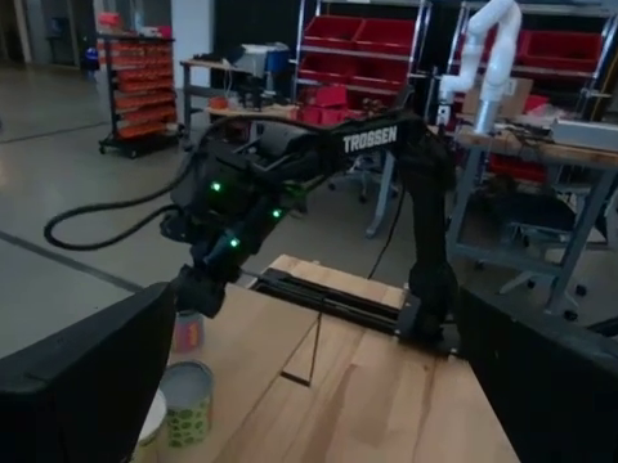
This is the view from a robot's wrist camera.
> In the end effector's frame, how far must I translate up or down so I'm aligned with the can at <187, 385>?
23.2 cm down
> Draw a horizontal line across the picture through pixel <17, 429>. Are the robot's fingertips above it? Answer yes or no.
yes
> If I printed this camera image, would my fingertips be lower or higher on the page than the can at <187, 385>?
higher
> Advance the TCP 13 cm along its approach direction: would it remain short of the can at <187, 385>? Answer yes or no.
yes
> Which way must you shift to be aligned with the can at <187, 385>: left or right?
left
